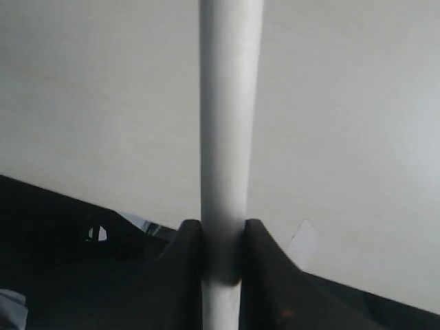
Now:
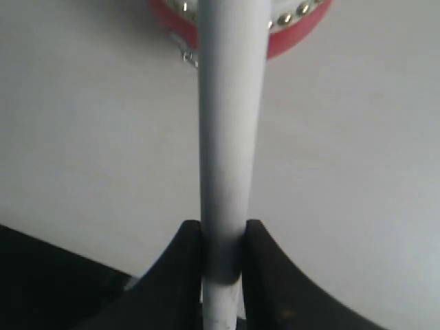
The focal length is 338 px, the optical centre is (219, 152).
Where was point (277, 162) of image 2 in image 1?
[301, 48]
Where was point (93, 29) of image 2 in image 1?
out of view
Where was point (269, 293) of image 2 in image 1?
on the gripper
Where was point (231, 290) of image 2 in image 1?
moved
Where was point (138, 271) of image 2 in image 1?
[107, 199]
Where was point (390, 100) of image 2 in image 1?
out of view
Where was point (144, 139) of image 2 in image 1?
[87, 11]
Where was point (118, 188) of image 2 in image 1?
[60, 90]
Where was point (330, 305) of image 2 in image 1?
on the gripper
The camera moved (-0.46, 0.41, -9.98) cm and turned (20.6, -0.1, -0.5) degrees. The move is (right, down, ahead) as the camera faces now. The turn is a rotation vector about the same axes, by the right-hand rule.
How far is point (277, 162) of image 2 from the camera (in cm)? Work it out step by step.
In image 1: (301, 48)
Lens distortion: small
Without the rotation = (301, 48) rotated by (-20.6, 0.1, 0.5) degrees = (299, 173)
Shift in x = 299 - 277 = 22 px
Pixels from centre = 299 - 219 = 80 px
Depth = (focal length × move right - pixels from centre × move ahead) / shift = (338 × (-0.46) - 80 × (-9.98)) / 22 = (-155.48 - (-798.4)) / 22 = 642.92 / 22 = 29.2 cm
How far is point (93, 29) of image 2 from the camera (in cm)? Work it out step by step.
In image 1: out of view, so can't triangulate
Depth ≈ 29.5 cm
